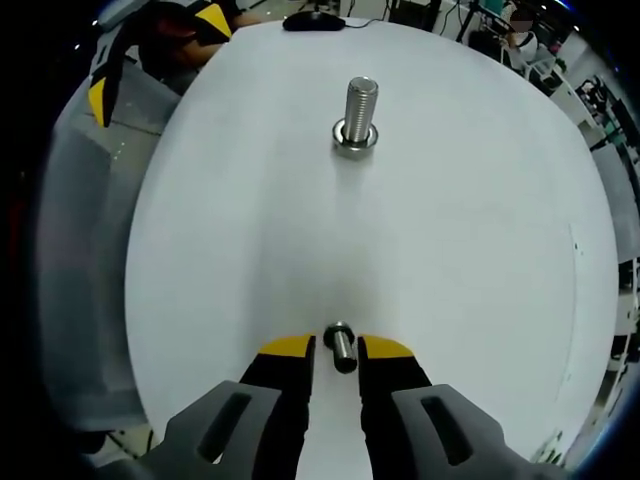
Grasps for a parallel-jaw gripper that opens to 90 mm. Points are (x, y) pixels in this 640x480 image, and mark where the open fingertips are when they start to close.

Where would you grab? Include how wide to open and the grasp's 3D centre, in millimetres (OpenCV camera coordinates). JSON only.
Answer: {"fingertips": [[330, 112], [387, 122]], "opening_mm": 41, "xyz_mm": [22, -89, 128]}

